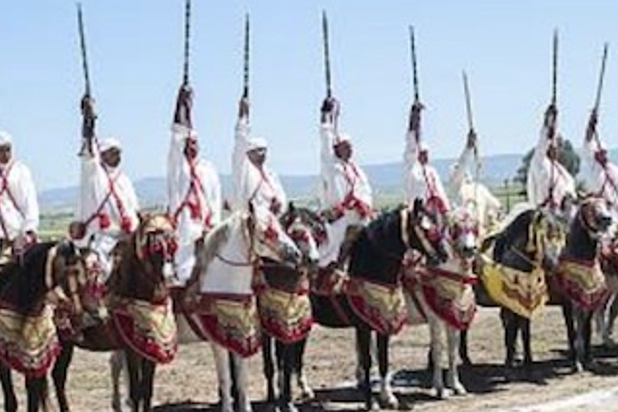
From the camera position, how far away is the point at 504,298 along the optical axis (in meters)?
15.1

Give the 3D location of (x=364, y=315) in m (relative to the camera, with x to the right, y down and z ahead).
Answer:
(0.58, 1.15, 13.27)

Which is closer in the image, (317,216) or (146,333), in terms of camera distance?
(146,333)

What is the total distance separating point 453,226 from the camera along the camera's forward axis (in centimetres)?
1364

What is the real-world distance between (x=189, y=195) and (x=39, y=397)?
8.58 feet

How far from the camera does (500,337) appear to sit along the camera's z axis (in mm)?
19958

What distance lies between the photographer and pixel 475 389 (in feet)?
47.7

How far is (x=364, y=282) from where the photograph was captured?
13.3 metres

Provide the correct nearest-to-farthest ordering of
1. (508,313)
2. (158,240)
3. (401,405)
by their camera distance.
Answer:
(158,240) < (401,405) < (508,313)

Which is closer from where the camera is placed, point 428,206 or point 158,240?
point 158,240

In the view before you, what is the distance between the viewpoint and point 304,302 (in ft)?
41.6

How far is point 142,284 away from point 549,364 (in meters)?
7.06

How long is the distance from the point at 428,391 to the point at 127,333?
4422 mm

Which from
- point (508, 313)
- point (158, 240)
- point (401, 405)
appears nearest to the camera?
point (158, 240)

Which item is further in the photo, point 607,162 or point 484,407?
point 607,162

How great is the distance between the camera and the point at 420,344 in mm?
18855

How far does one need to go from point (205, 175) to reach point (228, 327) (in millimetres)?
1778

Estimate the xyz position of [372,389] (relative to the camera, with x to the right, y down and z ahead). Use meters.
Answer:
(0.70, 2.03, 13.97)

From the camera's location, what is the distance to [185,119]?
13.1 meters

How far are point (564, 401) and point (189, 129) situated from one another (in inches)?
190

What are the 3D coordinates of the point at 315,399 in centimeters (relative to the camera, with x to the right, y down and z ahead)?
(8, 218, 1423)

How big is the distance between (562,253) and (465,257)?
205 cm

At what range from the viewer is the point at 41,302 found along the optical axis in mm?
10657
